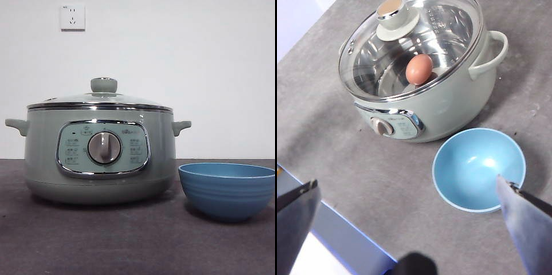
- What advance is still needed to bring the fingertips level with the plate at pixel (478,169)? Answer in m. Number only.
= 0.223
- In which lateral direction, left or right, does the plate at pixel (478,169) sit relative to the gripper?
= right
